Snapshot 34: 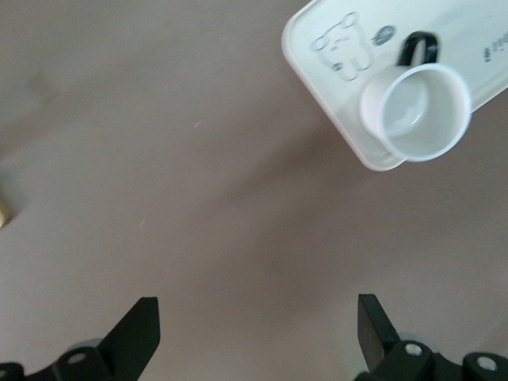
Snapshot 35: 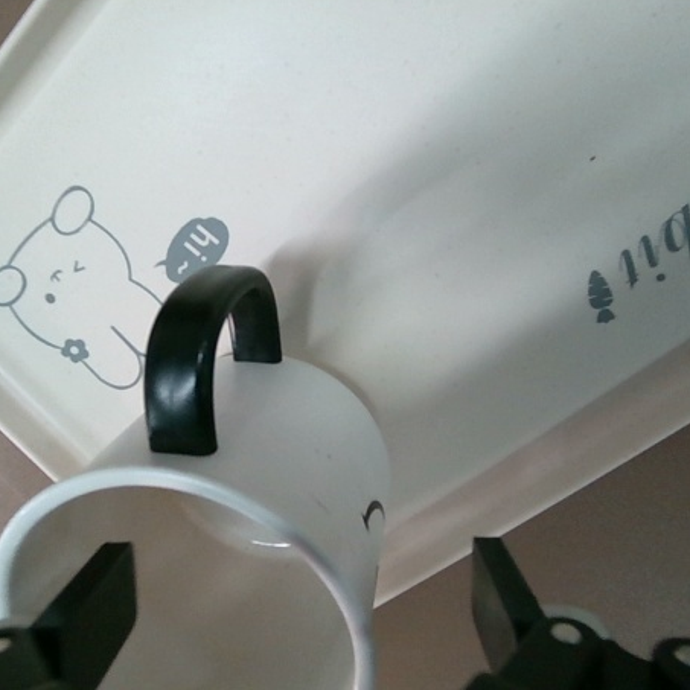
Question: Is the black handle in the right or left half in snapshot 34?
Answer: right

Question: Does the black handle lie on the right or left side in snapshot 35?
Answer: left

